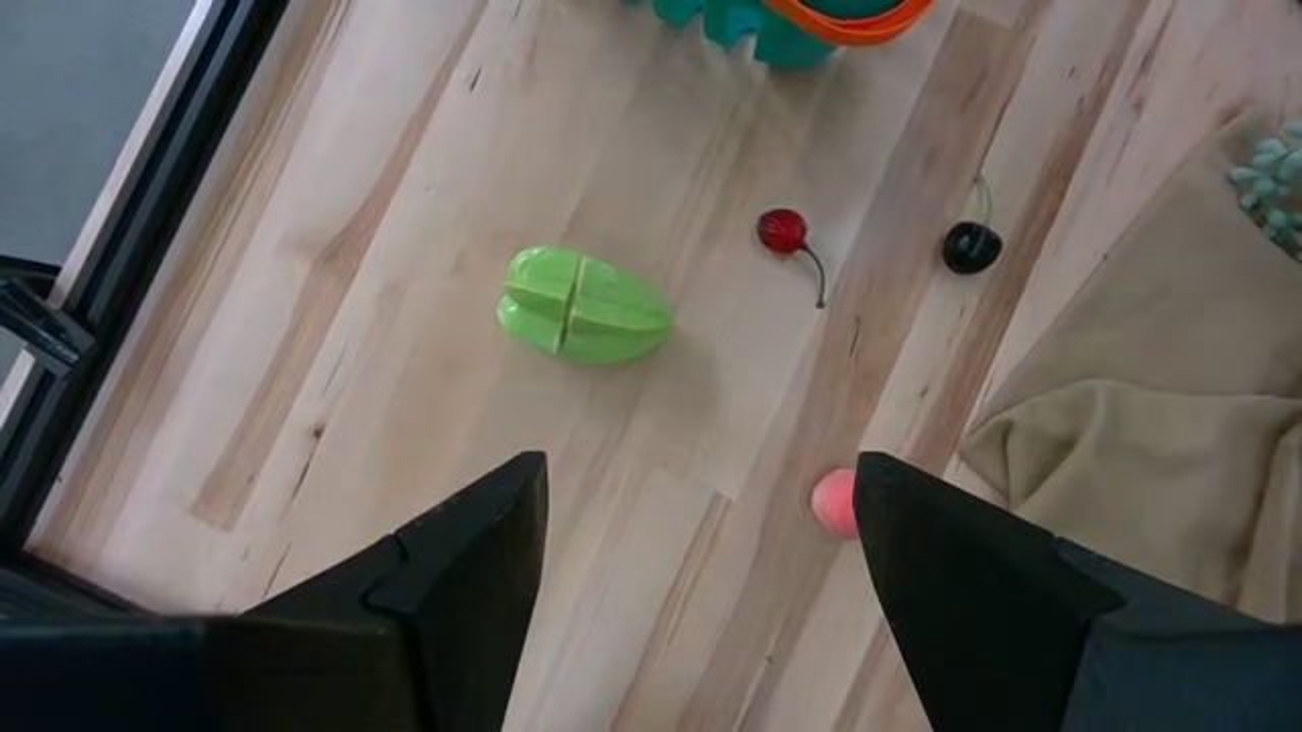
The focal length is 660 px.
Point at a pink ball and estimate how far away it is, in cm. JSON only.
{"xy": [833, 501], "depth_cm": 30.5}
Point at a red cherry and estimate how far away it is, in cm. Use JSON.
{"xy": [784, 228], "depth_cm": 31.6}
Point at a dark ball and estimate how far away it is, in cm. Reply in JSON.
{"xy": [971, 251], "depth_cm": 31.1}
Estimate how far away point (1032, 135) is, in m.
0.330
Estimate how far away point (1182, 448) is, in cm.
30.4
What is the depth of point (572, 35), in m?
0.336
